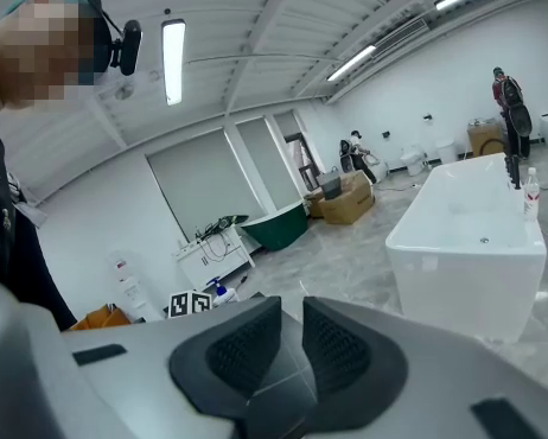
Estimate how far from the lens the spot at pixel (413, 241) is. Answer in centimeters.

Seen from the camera, the spot at pixel (413, 241) lies at a depth of 94.2cm.

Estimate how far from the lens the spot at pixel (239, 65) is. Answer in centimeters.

Seen from the camera, the spot at pixel (239, 65) lies at a depth of 209.8cm.

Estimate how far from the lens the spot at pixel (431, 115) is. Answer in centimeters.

Seen from the camera, the spot at pixel (431, 115) lies at a depth of 267.0cm.

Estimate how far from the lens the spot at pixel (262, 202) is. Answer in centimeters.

Seen from the camera, the spot at pixel (262, 202) lies at a depth of 367.2cm.

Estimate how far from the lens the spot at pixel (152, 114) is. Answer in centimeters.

Seen from the camera, the spot at pixel (152, 114) lies at a depth of 231.2cm.

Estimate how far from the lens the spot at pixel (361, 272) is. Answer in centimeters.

Seen from the camera, the spot at pixel (361, 272) lies at a depth of 156.2cm.

